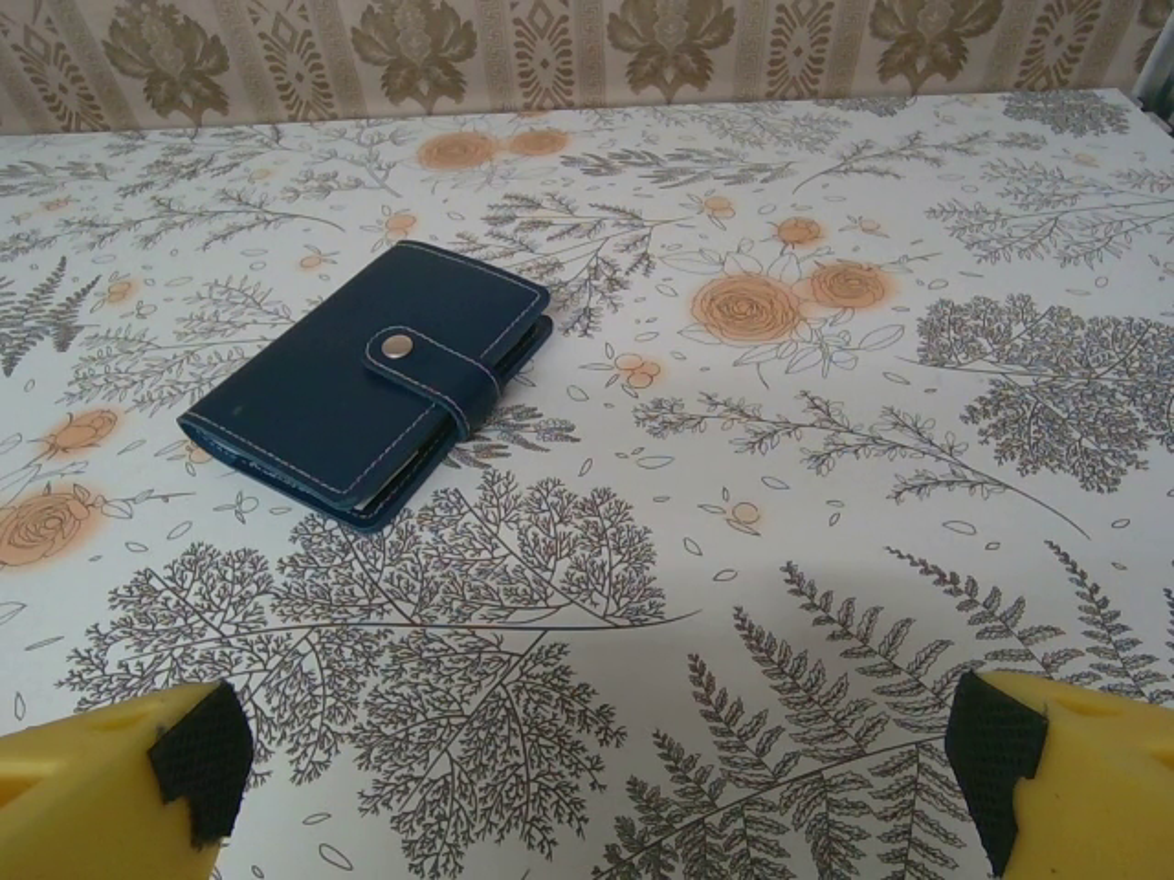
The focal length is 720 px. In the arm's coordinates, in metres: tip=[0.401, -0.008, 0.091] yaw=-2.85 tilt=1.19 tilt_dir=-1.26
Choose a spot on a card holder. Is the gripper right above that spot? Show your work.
Card holder: pixel (356, 402)
Spot straight below the gripper: (618, 858)
Error right in the image ≈ -0.074 m
Error up in the image ≈ 0.120 m
Image right, in the arm's axes = (cos(yaw), sin(yaw)) = (cos(-2.85), sin(-2.85)) = (-0.958, -0.287)
Image up, in the arm's axes = (-sin(yaw), cos(yaw)) = (0.287, -0.958)
Move = error right × image right + error up × image up = -0.074 × (-0.958, -0.287) + 0.120 × (0.287, -0.958) = (0.105, -0.094) m
New position = tip + move = (0.401, -0.008) + (0.105, -0.094) = (0.506, -0.102) m
Length of the move = √(0.105² + (-0.094)²) = 0.141 m
Lined up (within 0.02 m)? 0.141 ≥ 0.02, so no
